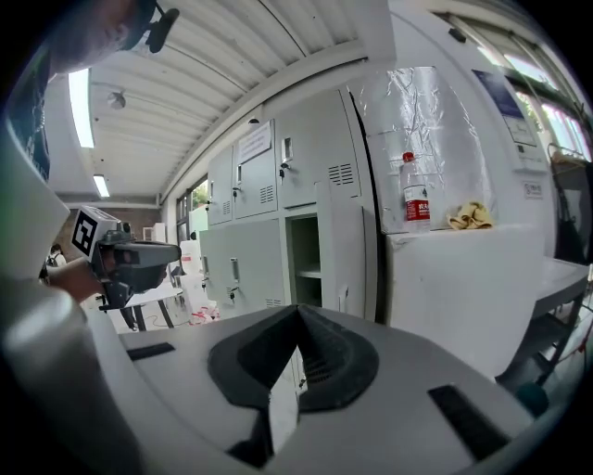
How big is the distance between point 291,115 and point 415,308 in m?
0.752

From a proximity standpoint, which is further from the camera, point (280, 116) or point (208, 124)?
point (208, 124)

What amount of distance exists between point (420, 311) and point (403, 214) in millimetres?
271

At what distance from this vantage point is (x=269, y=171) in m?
0.528

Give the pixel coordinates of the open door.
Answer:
[338, 251]

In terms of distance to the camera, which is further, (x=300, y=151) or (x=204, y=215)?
(x=204, y=215)

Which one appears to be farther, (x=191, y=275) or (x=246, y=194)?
(x=191, y=275)

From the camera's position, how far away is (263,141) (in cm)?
54.0

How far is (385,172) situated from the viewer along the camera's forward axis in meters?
0.381

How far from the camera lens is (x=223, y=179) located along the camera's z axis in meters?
0.701

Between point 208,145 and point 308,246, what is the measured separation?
2.213 metres

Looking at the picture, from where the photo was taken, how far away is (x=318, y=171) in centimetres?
41.9

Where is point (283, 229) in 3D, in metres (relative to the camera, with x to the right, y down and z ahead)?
(-0.049, -0.025, 0.500)

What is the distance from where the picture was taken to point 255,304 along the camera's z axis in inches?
21.93

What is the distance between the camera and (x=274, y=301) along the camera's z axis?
527 millimetres

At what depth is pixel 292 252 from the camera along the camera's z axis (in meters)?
0.508

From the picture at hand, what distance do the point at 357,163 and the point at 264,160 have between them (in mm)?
375

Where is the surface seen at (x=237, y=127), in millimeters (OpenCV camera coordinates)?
(-713, -1296, 1345)
